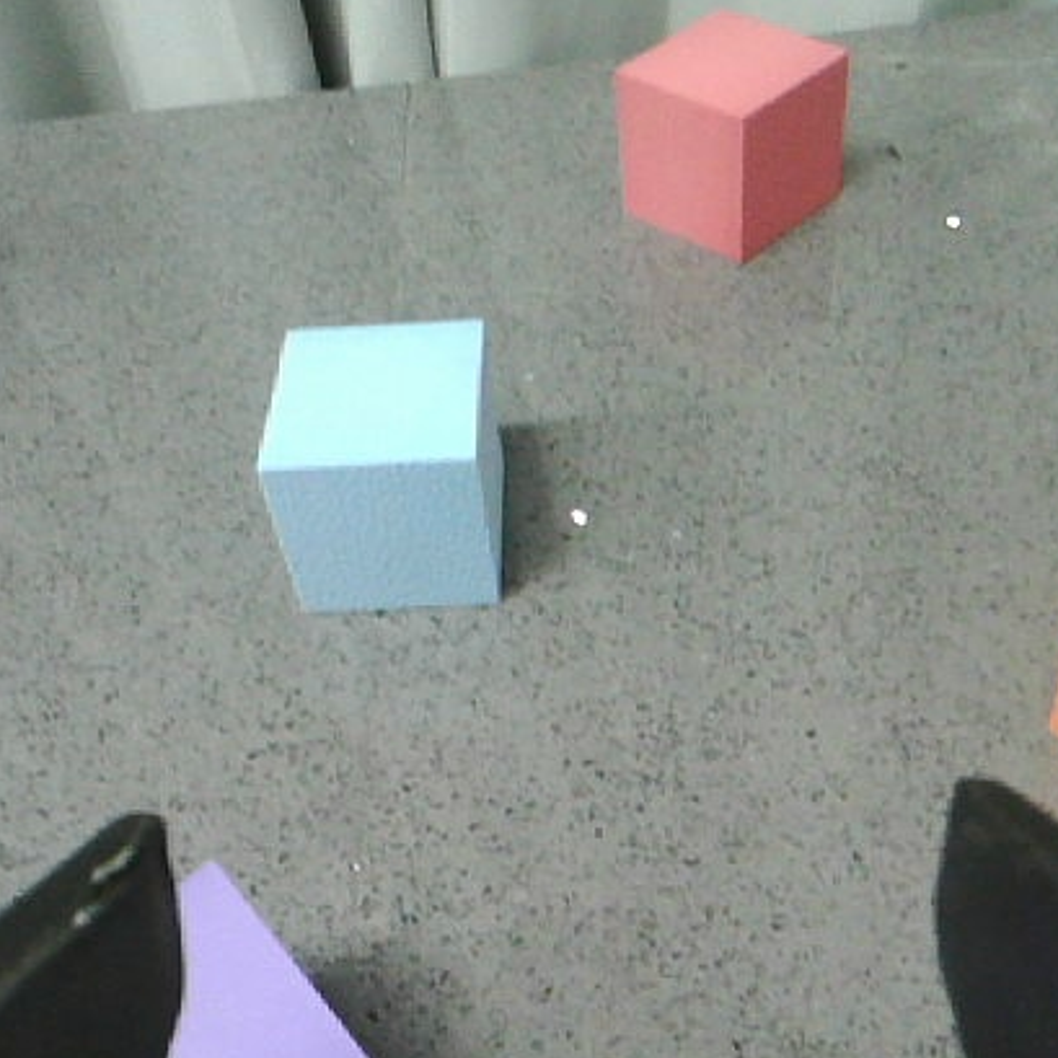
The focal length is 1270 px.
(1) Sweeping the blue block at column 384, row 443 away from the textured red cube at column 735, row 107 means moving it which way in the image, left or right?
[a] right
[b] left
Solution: [b]
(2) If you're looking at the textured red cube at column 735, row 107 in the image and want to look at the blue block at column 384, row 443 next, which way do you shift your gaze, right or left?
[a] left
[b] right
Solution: [a]
